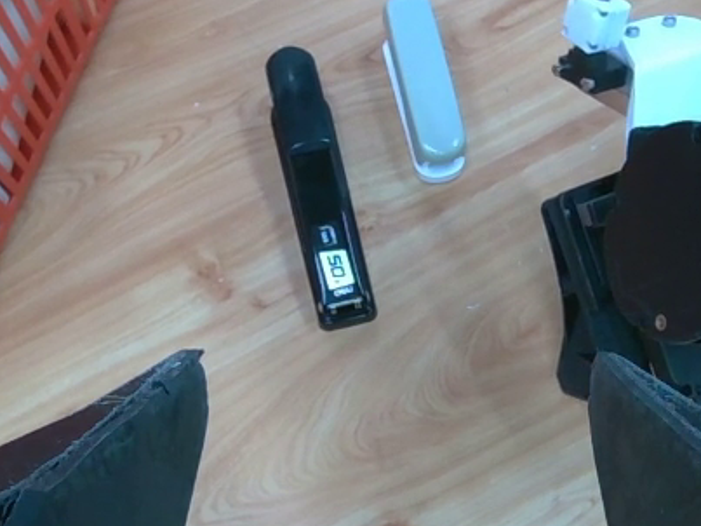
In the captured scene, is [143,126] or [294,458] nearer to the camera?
[294,458]

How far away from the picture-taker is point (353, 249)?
38.9 centimetres

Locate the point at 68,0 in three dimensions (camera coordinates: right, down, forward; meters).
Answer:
(-0.160, -0.149, 0.441)

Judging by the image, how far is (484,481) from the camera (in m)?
0.374

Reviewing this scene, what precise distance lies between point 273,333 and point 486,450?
0.129 metres

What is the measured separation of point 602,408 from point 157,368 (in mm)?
81

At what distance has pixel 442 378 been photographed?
0.396 metres

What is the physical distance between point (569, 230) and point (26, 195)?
0.322 meters

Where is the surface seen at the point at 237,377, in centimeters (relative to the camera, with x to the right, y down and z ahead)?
(-5.9, 6.1, 40.5)

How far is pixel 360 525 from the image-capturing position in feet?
1.214

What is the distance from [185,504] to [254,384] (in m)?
0.268

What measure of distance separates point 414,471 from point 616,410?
0.265 m

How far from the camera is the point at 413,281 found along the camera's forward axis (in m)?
0.419

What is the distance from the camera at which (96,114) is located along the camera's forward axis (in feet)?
1.563

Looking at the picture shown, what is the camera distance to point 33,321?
1.394 ft

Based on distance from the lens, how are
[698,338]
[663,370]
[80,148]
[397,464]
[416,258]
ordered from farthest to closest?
[80,148] > [416,258] > [397,464] > [663,370] > [698,338]

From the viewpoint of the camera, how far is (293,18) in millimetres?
496

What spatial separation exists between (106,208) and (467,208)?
0.689 ft

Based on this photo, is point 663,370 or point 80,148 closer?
point 663,370

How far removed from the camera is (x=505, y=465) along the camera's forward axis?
0.376 metres

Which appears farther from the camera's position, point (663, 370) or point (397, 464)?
point (397, 464)

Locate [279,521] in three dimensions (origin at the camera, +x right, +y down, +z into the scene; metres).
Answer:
(-0.035, 0.128, 0.374)

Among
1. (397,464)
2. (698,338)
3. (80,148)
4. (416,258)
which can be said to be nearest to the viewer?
(698,338)
